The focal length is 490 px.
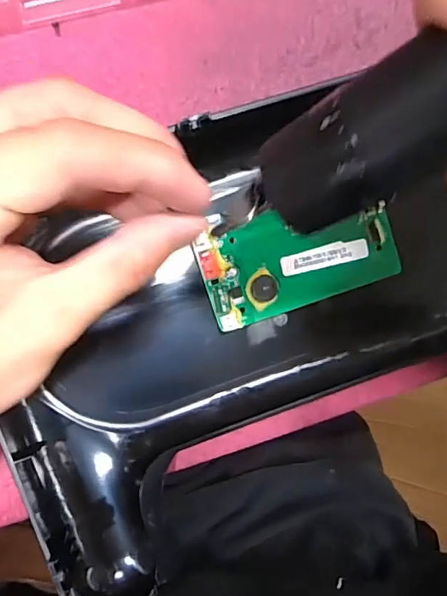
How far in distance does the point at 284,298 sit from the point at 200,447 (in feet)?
0.306

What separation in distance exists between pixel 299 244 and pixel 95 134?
0.535ft

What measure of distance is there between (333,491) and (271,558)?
8.7 cm

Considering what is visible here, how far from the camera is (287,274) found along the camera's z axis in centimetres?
27.3

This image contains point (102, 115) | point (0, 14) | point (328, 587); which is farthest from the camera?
point (328, 587)

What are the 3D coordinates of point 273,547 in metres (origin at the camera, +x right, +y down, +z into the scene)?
(0.043, 0.215, 0.399)

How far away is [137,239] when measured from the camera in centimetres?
15.3

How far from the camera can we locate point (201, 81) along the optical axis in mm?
286

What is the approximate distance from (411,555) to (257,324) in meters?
0.311

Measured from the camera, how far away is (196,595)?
0.362 metres

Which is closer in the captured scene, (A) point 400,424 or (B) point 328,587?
(B) point 328,587

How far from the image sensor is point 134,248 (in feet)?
0.501

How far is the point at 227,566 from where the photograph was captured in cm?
38.6

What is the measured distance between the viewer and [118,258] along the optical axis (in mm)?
150

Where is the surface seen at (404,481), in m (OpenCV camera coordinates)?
(0.235, 0.241, 0.628)

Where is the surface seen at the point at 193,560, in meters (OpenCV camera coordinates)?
(-0.025, 0.222, 0.388)

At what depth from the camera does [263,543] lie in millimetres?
402

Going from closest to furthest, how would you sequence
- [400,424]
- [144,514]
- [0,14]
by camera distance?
[144,514], [0,14], [400,424]

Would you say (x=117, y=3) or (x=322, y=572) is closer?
(x=117, y=3)

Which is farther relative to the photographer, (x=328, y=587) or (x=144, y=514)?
(x=328, y=587)

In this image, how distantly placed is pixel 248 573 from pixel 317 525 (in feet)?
0.245

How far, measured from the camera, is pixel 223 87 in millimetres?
286
